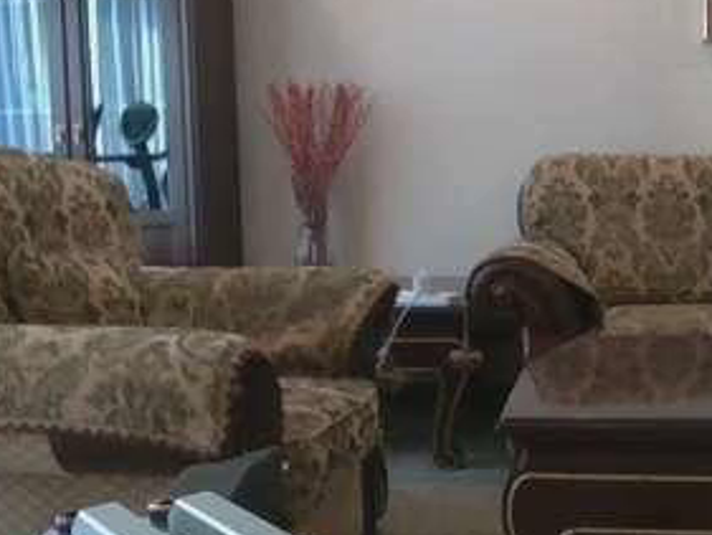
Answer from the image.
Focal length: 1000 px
### Which lies at the greater depth: point (x=710, y=244) or point (x=368, y=371)?
point (x=710, y=244)

### Along the viewing direction, how far away is point (x=348, y=6) in feet? No need to be exact. Write numbers in words.
thirteen feet

### Say how much deeper point (x=105, y=3) sits than point (x=84, y=300). [feet] No need to be exact. Write numbers in words.
five feet

### What depth would a depth sensor at the camera report for point (x=401, y=409) in feet? No need to be exact. Write numbers in words.
twelve feet

### How far is it from point (x=401, y=409) over to point (x=84, y=300) in feet? No need to be exact. Write numbers in words.
six feet

